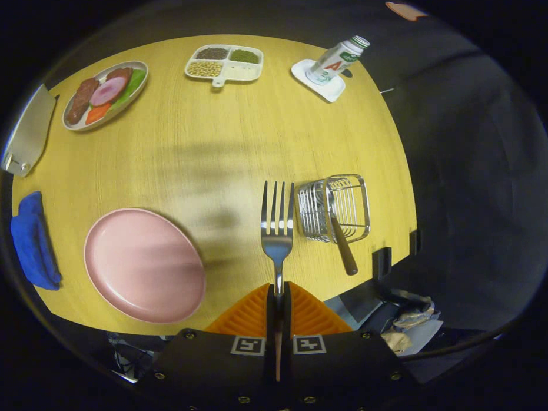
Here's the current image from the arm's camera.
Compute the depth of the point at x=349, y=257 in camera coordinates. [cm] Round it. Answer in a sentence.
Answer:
The point at x=349, y=257 lies at roughly 21 centimetres from the camera.
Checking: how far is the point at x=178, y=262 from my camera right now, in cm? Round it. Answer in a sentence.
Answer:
The camera sees the point at x=178, y=262 at a depth of 26 centimetres.
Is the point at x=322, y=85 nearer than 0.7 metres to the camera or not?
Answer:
yes
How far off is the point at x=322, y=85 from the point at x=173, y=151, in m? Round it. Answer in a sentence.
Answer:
A straight line from the point at x=173, y=151 to the point at x=322, y=85 would be 0.40 metres long.
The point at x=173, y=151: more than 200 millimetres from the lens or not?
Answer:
yes
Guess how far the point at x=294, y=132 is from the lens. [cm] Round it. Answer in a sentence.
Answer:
The z-distance from the camera to the point at x=294, y=132 is 36 centimetres.
